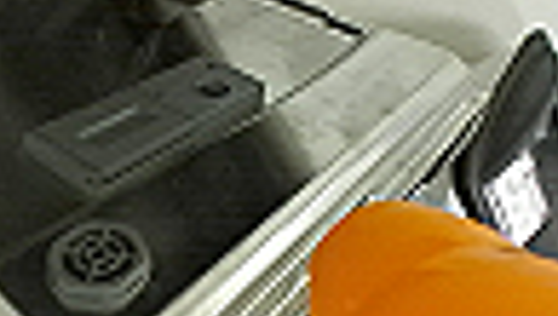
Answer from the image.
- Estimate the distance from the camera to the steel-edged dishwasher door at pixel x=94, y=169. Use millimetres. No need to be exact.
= 324
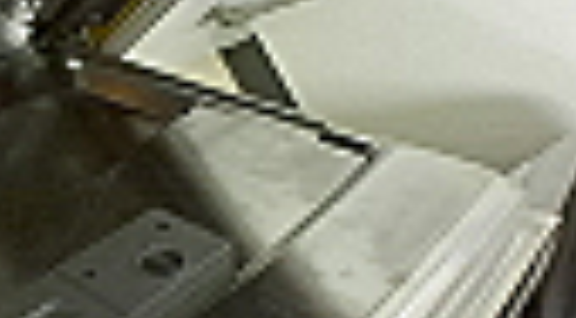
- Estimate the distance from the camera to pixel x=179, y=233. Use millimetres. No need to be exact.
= 374
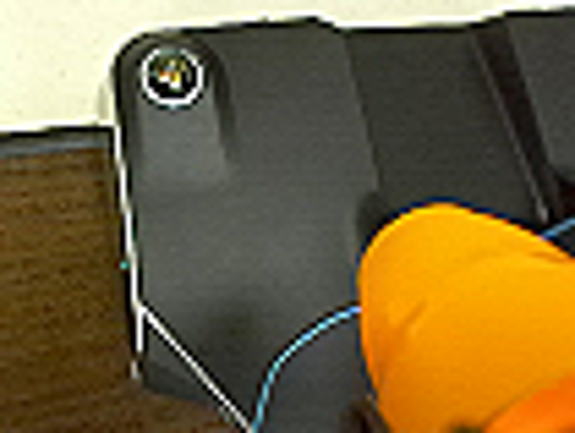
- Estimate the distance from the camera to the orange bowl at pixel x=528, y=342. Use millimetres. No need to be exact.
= 117
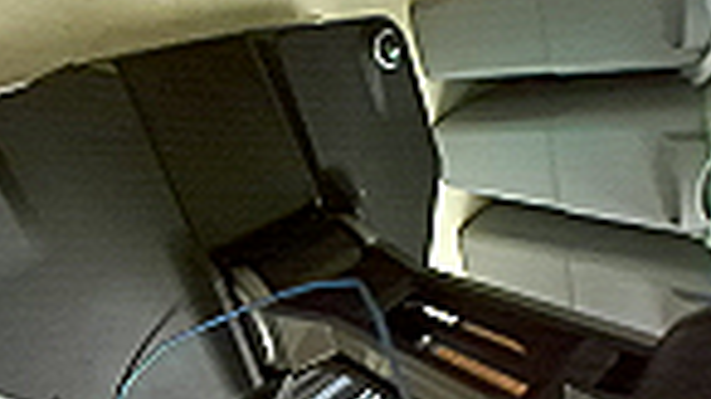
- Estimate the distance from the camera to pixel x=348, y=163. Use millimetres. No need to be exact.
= 622
